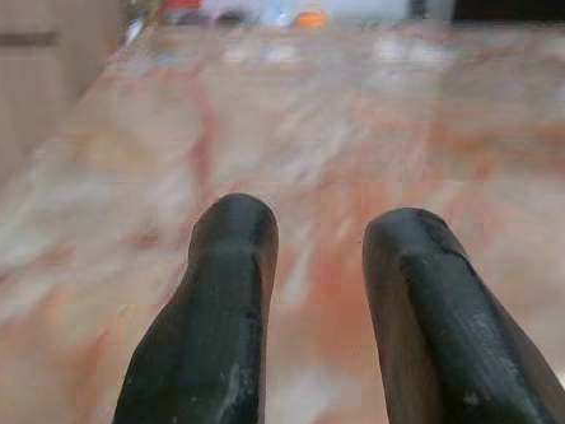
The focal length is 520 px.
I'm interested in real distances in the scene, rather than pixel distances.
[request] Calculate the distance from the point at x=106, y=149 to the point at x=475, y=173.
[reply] About 28.4 centimeters
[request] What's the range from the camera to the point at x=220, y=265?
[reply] About 7.4 centimeters
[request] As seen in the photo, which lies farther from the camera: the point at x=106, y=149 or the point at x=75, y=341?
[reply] The point at x=106, y=149
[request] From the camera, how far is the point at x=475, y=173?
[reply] About 39.6 centimeters
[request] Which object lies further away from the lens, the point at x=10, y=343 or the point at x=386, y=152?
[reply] The point at x=386, y=152
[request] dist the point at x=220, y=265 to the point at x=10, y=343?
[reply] About 18.7 centimeters
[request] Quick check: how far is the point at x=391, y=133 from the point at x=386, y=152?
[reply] About 5.2 centimeters
